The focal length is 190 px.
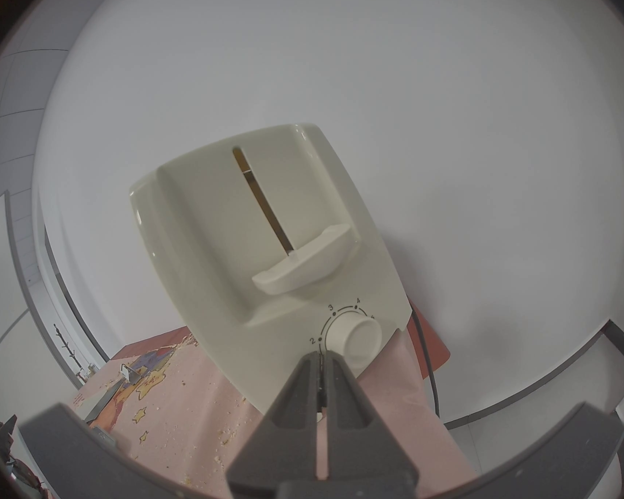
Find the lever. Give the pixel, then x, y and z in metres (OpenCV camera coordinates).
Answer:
(305, 257), at (-0.003, 0.003, 0.078)

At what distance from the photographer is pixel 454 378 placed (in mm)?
319

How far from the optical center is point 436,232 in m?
0.247

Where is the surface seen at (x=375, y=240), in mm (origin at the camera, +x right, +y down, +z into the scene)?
(40, -6, 116)

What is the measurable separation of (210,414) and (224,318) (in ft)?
0.431

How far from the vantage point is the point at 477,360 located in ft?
0.960

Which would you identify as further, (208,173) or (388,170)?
(388,170)

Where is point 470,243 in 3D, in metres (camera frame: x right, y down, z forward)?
(0.244, -0.011, 0.237)

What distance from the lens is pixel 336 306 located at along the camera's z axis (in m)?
0.098

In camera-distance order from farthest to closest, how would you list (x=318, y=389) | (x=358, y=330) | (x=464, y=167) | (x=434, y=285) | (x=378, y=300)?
(x=434, y=285), (x=464, y=167), (x=378, y=300), (x=358, y=330), (x=318, y=389)

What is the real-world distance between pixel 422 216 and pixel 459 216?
58mm

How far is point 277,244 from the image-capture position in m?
0.093

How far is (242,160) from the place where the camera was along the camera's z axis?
8.9 centimetres

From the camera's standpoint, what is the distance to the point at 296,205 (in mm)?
99

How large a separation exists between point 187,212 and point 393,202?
0.813 feet

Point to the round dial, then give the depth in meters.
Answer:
(353, 338), 0.086 meters

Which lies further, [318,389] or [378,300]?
[378,300]

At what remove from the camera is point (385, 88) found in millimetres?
198
